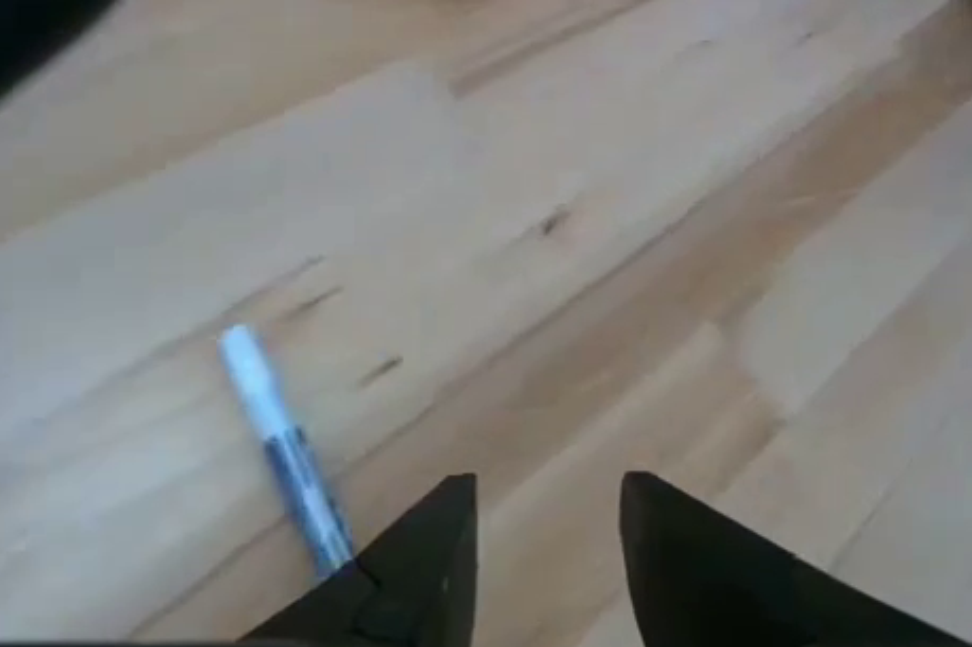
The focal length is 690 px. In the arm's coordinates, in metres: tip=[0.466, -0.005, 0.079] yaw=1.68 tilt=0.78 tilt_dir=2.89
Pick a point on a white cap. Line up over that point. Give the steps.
White cap: pixel (251, 378)
Where the gripper would land: (426, 567)
Error right in the image ~ -0.051 m
Error up in the image ~ 0.046 m
Image right, in the arm's axes = (cos(yaw), sin(yaw)) = (cos(1.68), sin(1.68)) = (-0.109, 0.994)
Image up, in the arm's axes = (-sin(yaw), cos(yaw)) = (-0.994, -0.109)
Move = error right * image right + error up * image up = -0.051 * (-0.109, 0.994) + 0.046 * (-0.994, -0.109) = (-0.040, -0.056) m
New position = tip + move = (0.466, -0.005) + (-0.040, -0.056) = (0.426, -0.061) m
Distance to move = sqrt((-0.040)**2 + (-0.056)**2) = 0.069 m
Lined up to begin with (within 0.02 m)? 0.069 >= 0.02, so no
